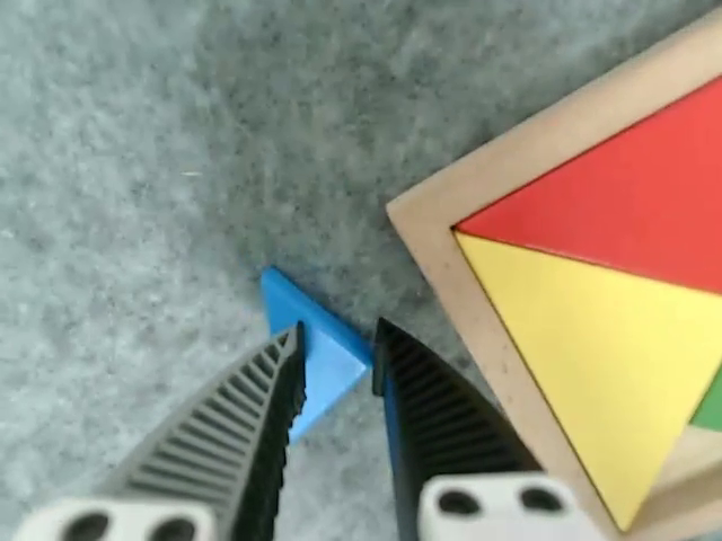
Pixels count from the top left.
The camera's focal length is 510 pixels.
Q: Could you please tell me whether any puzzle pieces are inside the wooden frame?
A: Yes, there are puzzle pieces inside the wooden frame.
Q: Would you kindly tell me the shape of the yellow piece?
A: The yellow piece is a triangle.
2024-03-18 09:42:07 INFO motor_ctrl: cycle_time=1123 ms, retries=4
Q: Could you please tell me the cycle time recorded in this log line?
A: 1123 ms
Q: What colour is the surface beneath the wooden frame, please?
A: The surface beneath the wooden frame is grey.
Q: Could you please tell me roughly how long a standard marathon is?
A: A standard marathon is about 42.2 kilometres long.
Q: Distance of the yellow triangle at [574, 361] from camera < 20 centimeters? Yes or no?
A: yes
